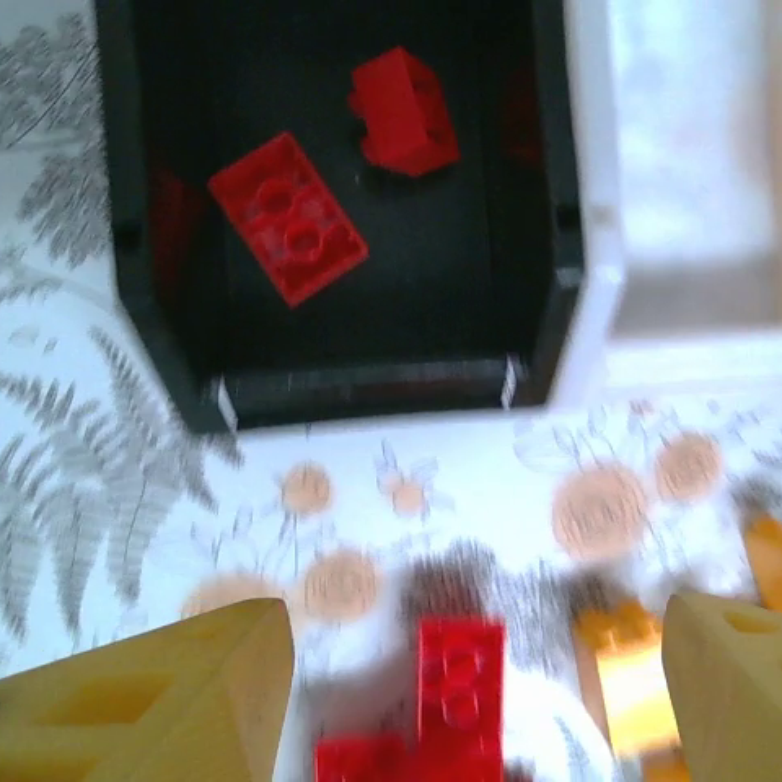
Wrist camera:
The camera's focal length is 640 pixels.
Q1. Using depth, how far is the longer red lego at pixel x=271, y=194 from the white container at pixel x=774, y=145? Answer in inches. Roughly is fine. Return JSON.
A1. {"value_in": 8}

Q2. Longest side of the longer red lego at pixel x=271, y=194 — how long? Answer in inches. Roughly is fine. Return JSON.
A2. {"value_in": 2}

Q3. If you measured from the camera, would the white container or the longer red lego at pixel x=271, y=194 be closer? Return JSON.
A3. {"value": "longer red lego"}

